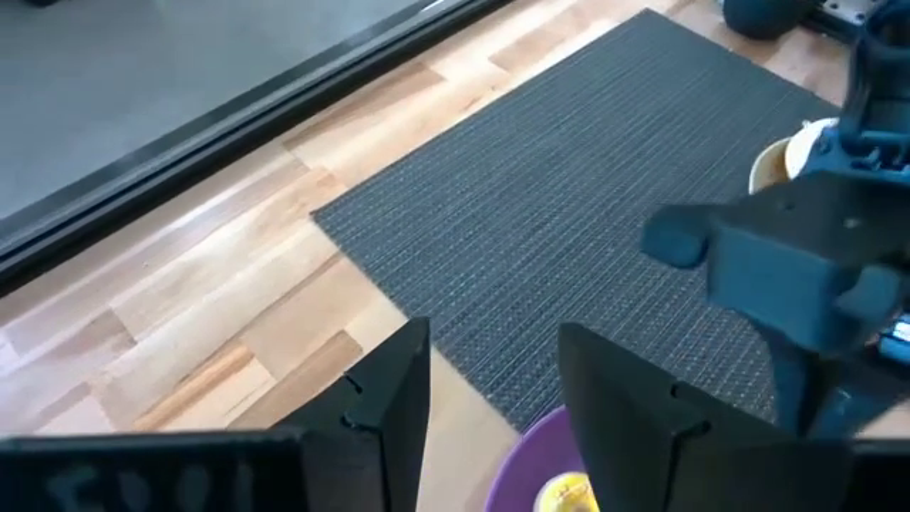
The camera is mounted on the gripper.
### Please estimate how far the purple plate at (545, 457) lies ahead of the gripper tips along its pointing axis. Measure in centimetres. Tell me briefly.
The purple plate at (545, 457) is 12.5 centimeters ahead.

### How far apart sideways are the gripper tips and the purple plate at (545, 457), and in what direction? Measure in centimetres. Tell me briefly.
Probably 4.2 centimeters right.

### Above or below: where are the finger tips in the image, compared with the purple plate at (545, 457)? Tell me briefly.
The finger tips appear above the purple plate at (545, 457) in the image.

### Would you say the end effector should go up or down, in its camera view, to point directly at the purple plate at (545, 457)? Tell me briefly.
Down, in the camera frame.

